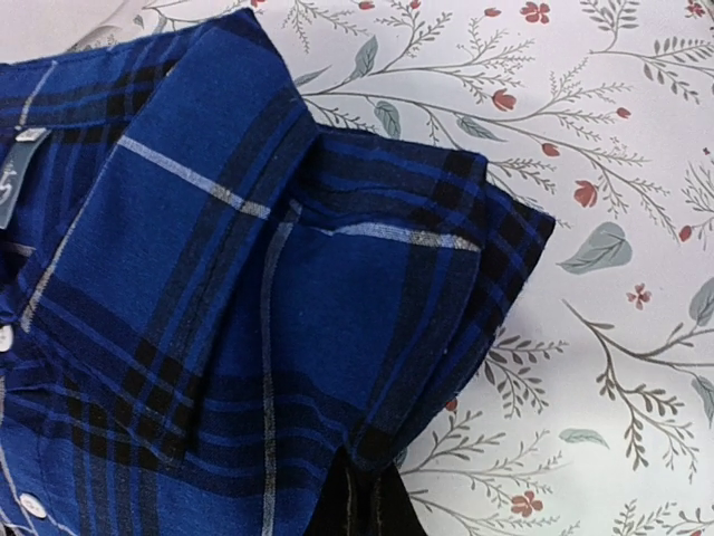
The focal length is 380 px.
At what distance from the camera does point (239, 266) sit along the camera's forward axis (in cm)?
8.8

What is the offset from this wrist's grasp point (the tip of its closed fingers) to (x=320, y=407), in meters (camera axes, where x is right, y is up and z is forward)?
(-0.011, 0.016, 0.001)

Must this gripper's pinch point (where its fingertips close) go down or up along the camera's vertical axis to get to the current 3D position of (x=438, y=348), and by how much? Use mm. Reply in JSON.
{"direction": "up", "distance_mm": 32}

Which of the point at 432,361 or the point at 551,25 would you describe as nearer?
the point at 432,361

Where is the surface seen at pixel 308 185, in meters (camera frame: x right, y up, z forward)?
(-0.013, 0.021, 0.096)

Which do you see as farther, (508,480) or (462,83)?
(462,83)

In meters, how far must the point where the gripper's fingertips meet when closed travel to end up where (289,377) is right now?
0.030

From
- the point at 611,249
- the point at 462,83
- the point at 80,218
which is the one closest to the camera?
the point at 80,218

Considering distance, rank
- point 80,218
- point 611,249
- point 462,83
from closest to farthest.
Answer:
1. point 80,218
2. point 611,249
3. point 462,83

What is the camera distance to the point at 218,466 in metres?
0.091

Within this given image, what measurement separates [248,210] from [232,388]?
4.5 cm

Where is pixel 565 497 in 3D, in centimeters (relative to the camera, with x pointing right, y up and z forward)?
(9.1, -10.2, 12.9)

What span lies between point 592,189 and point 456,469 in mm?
134

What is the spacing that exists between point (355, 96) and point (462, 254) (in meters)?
0.120

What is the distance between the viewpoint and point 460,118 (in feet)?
0.522

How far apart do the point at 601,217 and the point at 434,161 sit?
0.094 meters

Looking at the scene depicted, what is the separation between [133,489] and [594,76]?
0.248 meters

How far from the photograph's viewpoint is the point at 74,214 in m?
0.088

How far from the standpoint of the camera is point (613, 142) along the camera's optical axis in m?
0.137

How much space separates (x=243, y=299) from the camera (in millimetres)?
92

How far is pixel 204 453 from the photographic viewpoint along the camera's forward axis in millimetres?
91

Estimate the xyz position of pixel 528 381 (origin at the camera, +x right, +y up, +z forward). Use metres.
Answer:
(0.069, -0.047, 0.141)

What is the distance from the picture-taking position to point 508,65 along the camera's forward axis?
154mm

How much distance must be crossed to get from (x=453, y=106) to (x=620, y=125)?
0.080m

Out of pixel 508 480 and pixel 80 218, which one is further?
pixel 508 480

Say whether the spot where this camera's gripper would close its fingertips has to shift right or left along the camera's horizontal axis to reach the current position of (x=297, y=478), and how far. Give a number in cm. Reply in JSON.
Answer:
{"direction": "left", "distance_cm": 1.9}

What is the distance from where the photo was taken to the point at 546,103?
0.148m
